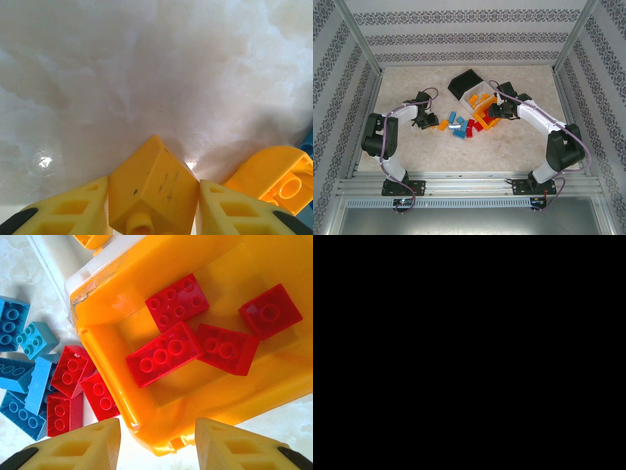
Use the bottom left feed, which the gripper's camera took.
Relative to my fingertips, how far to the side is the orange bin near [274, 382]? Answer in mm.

67 millimetres right

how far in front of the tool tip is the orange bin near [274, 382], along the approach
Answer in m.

0.022 metres

